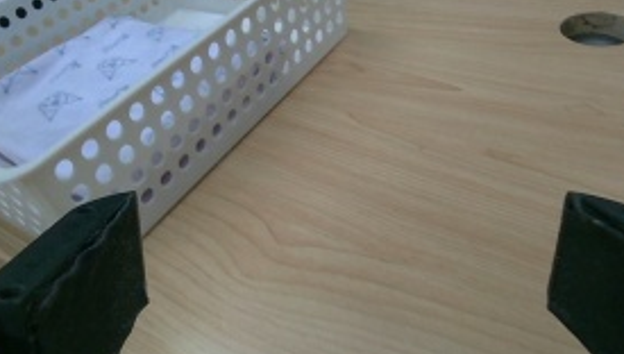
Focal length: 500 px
Not the pixel distance, the real one: how far is the basket at pixel [198, 57] from pixel [382, 332]? Tell me briefly.
The Euclidean distance from the basket at pixel [198, 57] to pixel [382, 332] measures 17.0 centimetres.
Not the pixel distance, the real one: how far is pixel [259, 41] from pixel [262, 37]? Tell me briefly.
The Euclidean distance from pixel [259, 41] to pixel [262, 37] measures 0.7 centimetres.
Not the pixel distance, the real one: how far is pixel [41, 246] from pixel [57, 153]? Tell me briefly.
The Euclidean distance from pixel [41, 246] to pixel [57, 153] measures 14.9 centimetres.
